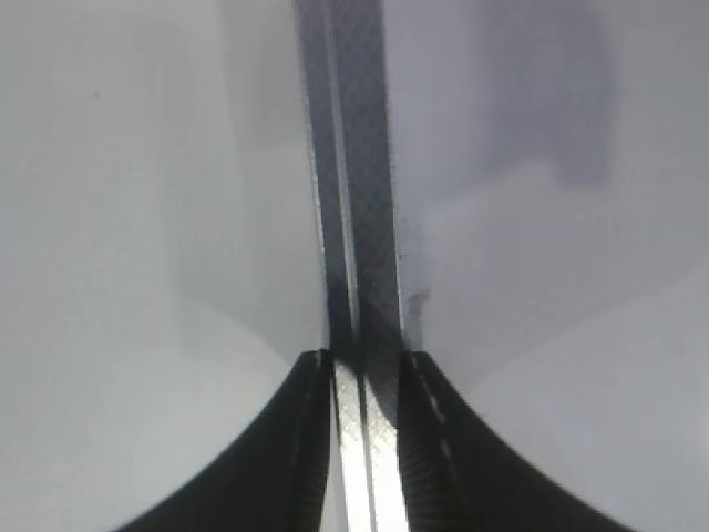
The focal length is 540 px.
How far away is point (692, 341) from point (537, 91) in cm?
7.5

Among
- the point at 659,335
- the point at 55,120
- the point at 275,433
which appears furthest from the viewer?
the point at 659,335

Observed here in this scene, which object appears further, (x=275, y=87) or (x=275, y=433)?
(x=275, y=87)

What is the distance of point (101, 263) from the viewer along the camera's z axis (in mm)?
123

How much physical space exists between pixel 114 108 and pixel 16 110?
2.0 cm

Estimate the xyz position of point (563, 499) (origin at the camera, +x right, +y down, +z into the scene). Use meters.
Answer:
(0.026, 0.031, 0.067)

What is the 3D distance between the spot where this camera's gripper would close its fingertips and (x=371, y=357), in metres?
0.011

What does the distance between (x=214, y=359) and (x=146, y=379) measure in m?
0.016

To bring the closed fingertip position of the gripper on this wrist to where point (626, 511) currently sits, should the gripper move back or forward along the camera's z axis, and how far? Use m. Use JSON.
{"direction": "forward", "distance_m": 0.026}

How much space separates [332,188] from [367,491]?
2.99 inches

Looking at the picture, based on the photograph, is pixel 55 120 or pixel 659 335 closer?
pixel 55 120

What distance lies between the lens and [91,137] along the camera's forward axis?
0.118m

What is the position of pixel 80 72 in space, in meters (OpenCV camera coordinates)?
(-0.057, -0.037, 0.115)

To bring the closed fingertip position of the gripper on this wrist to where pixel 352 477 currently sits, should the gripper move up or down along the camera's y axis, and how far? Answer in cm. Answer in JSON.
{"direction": "down", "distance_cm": 2.5}

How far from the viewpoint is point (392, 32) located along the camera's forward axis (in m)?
0.117

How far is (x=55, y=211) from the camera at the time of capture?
120 millimetres

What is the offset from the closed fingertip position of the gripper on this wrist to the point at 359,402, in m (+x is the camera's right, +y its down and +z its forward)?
(-0.001, 0.006, 0.012)

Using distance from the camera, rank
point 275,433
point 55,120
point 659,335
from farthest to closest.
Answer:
point 659,335
point 55,120
point 275,433

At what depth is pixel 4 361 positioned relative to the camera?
126 millimetres

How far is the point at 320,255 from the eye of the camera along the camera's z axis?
127mm

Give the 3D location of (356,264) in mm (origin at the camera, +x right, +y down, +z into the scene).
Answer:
(0, 4, 126)

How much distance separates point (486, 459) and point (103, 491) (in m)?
0.102

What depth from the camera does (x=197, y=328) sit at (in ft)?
0.419

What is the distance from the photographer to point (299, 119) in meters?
0.121

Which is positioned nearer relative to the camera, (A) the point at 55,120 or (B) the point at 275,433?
(B) the point at 275,433

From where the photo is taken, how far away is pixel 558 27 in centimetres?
12.0

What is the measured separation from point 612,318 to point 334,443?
0.075m
